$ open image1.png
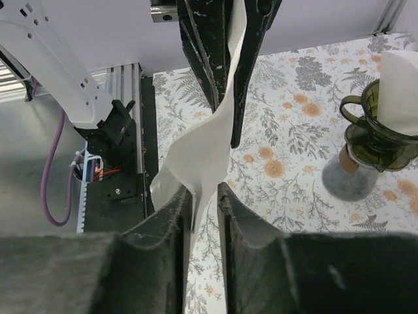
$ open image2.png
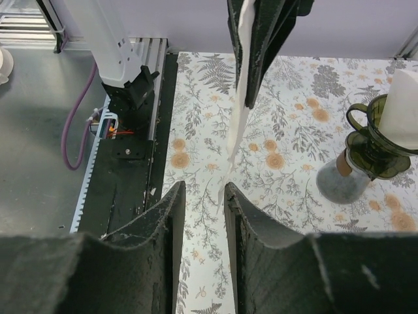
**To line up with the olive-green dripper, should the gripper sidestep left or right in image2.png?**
Right

